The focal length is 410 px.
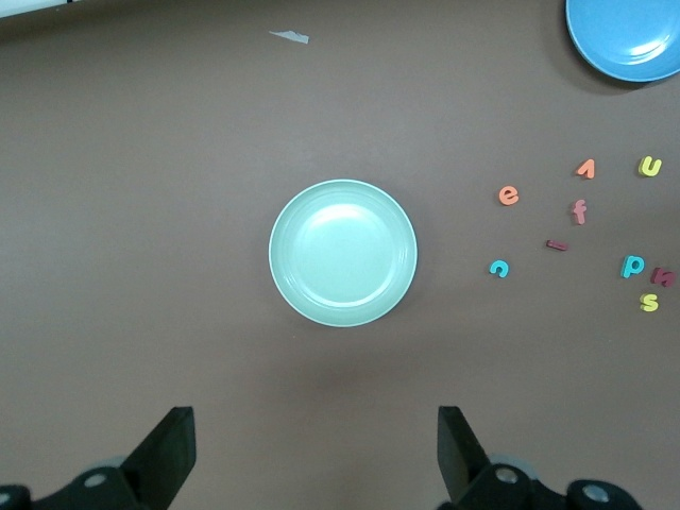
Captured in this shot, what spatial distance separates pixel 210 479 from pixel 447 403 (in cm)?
36.6

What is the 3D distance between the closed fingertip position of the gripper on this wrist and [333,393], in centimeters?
44.5

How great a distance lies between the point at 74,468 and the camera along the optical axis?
0.60 m

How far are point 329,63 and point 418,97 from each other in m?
0.13

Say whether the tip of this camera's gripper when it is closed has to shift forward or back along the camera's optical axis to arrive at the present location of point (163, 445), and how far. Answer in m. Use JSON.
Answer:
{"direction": "back", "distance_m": 0.041}

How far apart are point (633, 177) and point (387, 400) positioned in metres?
0.46

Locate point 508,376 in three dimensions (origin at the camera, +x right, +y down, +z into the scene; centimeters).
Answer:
(23.6, 16.7, 58.5)

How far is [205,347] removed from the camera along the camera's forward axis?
587mm

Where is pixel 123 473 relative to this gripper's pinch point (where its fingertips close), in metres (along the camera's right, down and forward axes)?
(-0.050, -0.004, -0.053)

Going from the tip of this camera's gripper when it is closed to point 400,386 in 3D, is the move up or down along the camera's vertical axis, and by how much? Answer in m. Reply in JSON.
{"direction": "down", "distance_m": 0.119}

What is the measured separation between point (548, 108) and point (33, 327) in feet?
2.58

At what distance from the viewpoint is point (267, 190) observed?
56.7 centimetres

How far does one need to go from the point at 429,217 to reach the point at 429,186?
4.2 cm

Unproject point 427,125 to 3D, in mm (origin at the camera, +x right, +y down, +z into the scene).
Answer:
(114, -181, 556)

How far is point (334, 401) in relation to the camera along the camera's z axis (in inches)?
23.27

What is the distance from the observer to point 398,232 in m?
0.56

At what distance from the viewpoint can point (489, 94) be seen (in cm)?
55.2

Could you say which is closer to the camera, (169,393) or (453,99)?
(453,99)

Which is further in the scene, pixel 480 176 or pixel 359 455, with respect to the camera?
pixel 359 455

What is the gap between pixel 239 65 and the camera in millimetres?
552

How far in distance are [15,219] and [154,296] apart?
223 mm

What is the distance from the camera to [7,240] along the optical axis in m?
0.58

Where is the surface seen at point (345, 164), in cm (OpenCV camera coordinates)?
(0.3, -13.0, 56.2)

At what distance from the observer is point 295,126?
1.832 feet

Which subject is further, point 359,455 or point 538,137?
point 359,455
